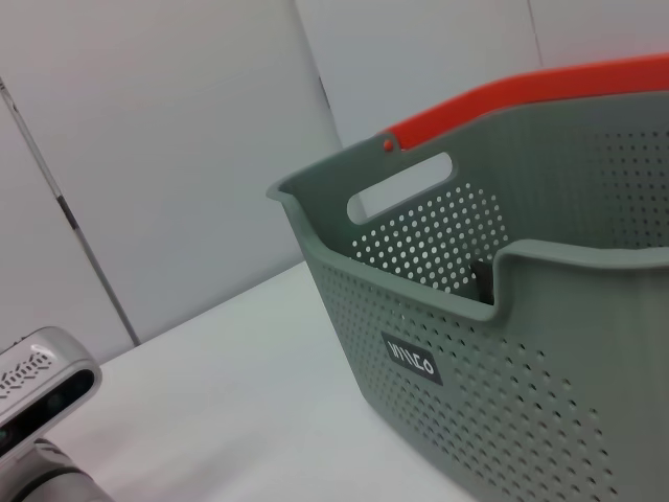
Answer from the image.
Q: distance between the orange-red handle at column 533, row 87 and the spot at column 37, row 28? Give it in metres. 0.556 meters
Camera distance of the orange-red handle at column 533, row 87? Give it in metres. 0.534 meters
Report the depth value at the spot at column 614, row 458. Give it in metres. 0.254 meters
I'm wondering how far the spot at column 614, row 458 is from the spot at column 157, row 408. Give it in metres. 0.512 meters
